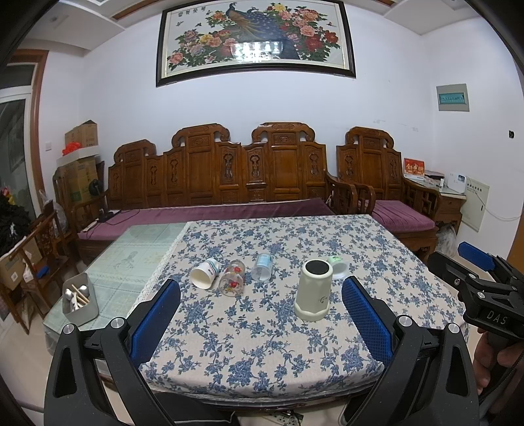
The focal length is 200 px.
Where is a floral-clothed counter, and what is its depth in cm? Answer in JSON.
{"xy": [376, 262], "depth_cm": 63.1}
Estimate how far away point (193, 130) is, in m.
1.542
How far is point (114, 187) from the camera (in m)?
1.644
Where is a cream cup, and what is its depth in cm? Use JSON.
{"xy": [312, 291], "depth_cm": 40.5}
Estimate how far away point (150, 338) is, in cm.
7.2
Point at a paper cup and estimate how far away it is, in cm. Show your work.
Pixel: (206, 273)
Opposite edges: (195, 266), (215, 279)
Size in pixels = sqrt((215 - 195)^2 + (279 - 266)^2) = 24 px
True size: about 6.9 cm
Depth = focal length * true size / size in pixels = 200 * 6.9 / 24 = 57.5 cm
